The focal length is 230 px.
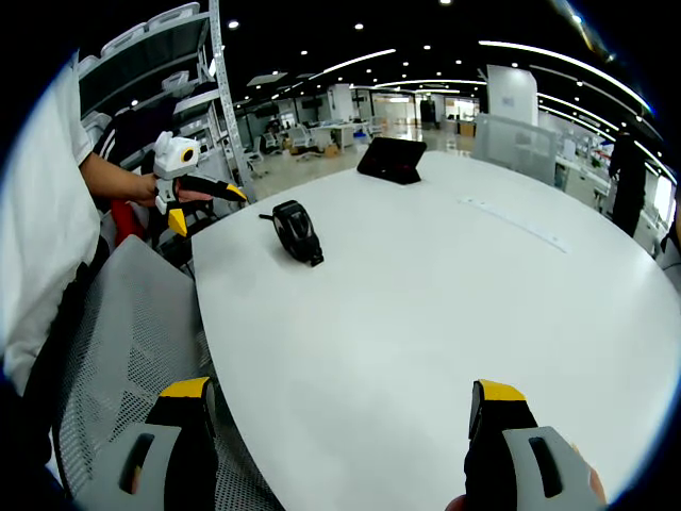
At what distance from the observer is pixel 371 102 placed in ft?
15.048

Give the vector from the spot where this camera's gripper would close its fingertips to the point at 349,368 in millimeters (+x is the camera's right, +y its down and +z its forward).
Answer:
(1, 36, 82)

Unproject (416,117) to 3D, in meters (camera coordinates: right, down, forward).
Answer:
(1.836, -3.897, 4.596)

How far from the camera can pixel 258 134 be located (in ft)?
15.250

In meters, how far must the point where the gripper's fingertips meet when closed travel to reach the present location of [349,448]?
0.091

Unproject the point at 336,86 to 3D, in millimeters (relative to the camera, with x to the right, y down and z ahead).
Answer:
(-196, -4492, 4179)

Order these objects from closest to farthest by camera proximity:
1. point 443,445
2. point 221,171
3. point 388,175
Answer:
point 443,445
point 388,175
point 221,171

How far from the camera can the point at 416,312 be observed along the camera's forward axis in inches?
9.82

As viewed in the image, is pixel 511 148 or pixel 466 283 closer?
pixel 466 283

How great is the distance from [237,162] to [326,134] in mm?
3826

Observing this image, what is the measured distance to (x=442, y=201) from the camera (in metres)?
0.459

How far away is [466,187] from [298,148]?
4878 mm

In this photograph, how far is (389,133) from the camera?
4.272m

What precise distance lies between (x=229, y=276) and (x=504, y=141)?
4.161ft

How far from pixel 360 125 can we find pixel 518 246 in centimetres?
491.4

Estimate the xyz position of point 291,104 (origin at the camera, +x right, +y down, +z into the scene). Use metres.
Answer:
(-1.382, -4.245, 4.539)

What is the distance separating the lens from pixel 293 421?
16.9 cm

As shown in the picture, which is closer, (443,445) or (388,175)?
(443,445)

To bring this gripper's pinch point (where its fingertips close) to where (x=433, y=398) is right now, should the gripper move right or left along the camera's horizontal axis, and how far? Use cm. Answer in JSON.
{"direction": "right", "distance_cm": 7.7}

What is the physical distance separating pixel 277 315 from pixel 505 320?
285 mm

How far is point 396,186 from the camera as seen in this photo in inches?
21.62

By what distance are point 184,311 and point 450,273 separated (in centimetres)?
41.0

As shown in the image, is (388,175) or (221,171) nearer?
(388,175)

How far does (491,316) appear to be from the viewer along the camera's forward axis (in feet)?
0.737

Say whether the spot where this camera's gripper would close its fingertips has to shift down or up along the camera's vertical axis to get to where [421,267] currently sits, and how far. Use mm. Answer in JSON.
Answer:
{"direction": "up", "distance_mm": 65}

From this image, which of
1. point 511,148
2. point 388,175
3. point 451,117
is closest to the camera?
point 388,175

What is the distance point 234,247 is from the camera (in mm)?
428
